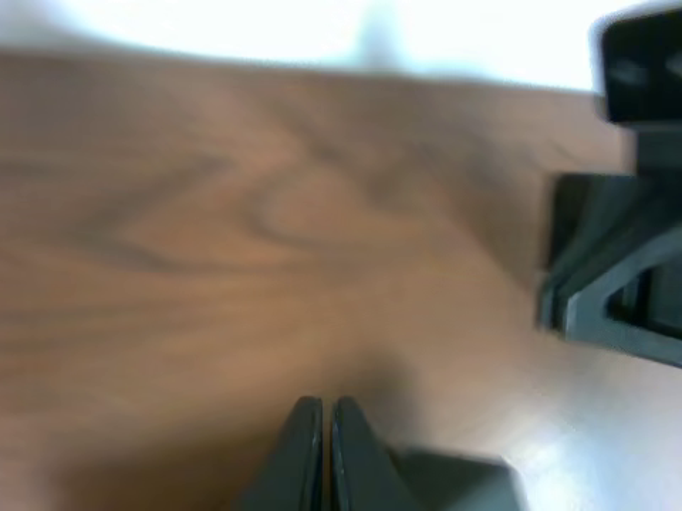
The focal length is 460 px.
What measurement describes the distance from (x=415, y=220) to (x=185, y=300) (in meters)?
0.197

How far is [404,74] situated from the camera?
41.7 centimetres

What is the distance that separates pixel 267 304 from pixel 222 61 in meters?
0.168

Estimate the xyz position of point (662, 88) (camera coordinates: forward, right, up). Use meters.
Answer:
(0.167, 0.115, 0.060)

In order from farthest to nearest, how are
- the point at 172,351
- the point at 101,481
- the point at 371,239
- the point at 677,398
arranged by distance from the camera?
1. the point at 677,398
2. the point at 371,239
3. the point at 172,351
4. the point at 101,481

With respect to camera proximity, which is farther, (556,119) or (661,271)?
(556,119)

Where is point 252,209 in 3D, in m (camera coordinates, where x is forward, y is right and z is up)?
(0.293, -0.057, 0.029)

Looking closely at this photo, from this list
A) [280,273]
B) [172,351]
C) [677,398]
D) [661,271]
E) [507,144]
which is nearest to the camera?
[661,271]

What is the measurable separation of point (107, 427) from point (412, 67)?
36.9 centimetres

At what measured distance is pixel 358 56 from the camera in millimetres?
375

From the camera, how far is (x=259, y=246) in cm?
29.0

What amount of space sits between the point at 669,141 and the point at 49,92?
0.290 m

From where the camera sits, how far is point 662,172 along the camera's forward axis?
6.86 inches

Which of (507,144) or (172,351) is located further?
(507,144)

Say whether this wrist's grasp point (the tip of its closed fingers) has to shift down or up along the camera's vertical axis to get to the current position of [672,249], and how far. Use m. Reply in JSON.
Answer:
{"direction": "up", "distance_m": 0.036}

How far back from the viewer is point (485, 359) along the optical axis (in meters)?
0.382

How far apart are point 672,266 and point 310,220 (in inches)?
8.21

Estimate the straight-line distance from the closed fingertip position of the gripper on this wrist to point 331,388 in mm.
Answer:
205

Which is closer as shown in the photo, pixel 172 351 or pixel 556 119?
pixel 172 351

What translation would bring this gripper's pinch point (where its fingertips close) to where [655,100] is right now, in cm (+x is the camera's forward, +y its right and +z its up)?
(7.5, 11.8, 9.0)

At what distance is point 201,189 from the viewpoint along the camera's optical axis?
0.276m

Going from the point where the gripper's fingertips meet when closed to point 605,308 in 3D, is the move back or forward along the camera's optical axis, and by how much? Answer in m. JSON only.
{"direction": "forward", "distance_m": 0.049}

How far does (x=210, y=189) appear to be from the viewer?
0.918 feet

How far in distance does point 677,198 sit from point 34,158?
0.280 m

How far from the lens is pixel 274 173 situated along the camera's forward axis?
12.19 inches

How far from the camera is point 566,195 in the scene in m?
0.204

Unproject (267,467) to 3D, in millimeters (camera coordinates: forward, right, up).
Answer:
(63, -10, -29)
